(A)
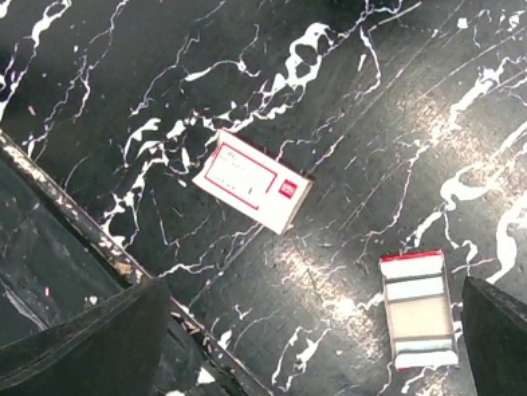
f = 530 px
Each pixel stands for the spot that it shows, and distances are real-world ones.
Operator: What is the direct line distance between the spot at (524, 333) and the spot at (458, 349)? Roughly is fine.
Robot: 0.23 metres
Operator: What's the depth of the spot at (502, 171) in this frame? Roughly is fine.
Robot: 0.31 metres
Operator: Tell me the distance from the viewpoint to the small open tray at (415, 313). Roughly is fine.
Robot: 0.32 metres
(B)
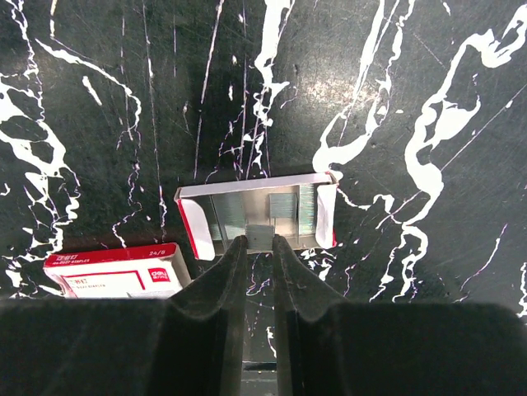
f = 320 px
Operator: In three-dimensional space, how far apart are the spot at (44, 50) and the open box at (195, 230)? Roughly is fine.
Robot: 0.09 metres
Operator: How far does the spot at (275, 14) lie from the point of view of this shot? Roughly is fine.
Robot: 0.11 metres
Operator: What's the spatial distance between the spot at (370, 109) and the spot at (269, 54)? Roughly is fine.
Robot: 0.05 metres
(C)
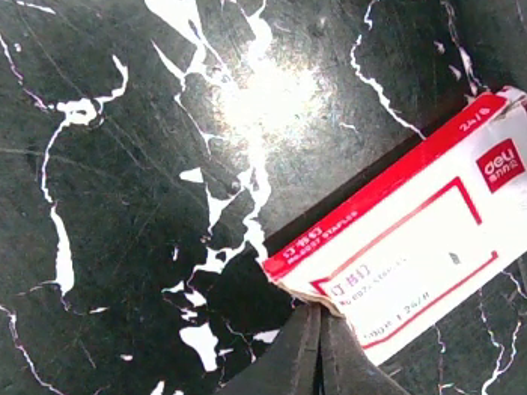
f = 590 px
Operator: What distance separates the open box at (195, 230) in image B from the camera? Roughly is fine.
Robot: 0.15 metres
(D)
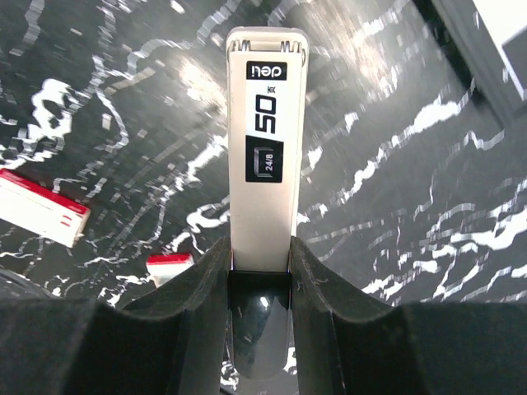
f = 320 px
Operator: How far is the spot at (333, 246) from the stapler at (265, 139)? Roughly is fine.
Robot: 0.18 metres
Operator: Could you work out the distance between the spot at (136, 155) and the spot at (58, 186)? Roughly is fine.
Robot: 0.07 metres
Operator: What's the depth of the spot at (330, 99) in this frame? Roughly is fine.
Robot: 0.21 metres
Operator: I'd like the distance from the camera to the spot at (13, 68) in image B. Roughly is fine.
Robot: 0.11 metres
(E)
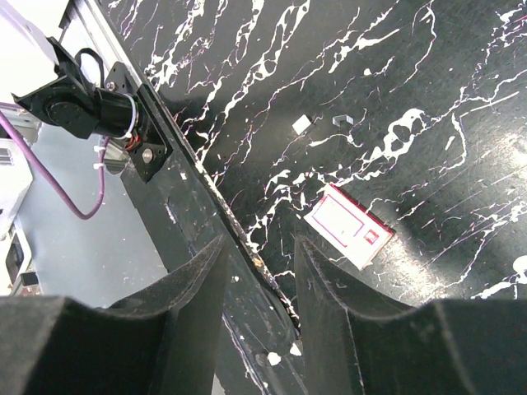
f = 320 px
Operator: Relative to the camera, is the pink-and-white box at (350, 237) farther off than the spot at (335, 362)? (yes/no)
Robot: yes
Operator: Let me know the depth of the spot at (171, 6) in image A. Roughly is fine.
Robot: 0.36 metres
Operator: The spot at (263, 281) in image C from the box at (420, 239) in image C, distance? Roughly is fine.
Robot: 0.04 metres
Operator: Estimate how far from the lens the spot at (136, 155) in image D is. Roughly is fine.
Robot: 0.23 metres
